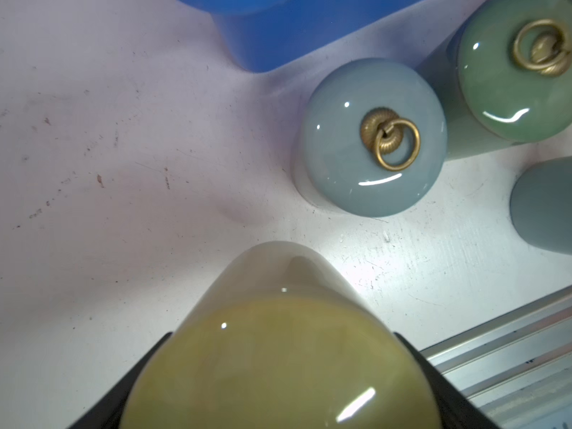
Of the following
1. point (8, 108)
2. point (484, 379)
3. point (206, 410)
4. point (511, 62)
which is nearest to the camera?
point (206, 410)

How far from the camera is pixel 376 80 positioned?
0.123 m

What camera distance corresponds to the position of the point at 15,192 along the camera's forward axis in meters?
0.196

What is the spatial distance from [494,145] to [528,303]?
17.1 cm

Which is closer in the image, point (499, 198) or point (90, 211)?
point (90, 211)

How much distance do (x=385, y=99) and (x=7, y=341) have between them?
33.7 cm

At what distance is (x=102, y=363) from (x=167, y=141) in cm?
18.9

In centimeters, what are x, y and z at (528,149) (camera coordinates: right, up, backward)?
(22.1, 5.6, -22.4)

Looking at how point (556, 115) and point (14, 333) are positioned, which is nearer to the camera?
point (556, 115)

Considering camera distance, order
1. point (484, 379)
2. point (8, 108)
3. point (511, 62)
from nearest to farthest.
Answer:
point (511, 62)
point (8, 108)
point (484, 379)

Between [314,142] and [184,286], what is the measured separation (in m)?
0.163

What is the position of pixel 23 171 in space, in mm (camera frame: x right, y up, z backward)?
(-222, 34, -196)

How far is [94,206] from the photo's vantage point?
0.201m

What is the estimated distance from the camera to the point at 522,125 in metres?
0.132

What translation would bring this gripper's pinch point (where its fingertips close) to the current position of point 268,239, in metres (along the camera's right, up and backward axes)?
(-0.013, 0.029, -0.116)

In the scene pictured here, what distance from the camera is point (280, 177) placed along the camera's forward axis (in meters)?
0.210

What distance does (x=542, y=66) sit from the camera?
12.0cm

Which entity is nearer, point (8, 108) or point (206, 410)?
point (206, 410)

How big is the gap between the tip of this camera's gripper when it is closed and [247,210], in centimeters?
12.9

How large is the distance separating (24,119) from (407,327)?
1.223 ft

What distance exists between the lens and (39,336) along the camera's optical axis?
0.202 metres

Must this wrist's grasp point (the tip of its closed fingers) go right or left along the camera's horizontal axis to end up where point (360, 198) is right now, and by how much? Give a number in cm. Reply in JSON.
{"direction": "right", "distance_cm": 4.1}

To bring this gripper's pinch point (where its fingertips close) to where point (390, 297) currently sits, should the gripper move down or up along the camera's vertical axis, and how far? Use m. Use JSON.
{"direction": "down", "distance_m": 0.021}

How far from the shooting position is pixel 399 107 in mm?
122

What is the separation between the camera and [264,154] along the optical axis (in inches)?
8.22

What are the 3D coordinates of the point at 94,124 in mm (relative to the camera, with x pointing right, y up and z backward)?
(-163, 71, -198)

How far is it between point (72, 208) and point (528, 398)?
442 mm
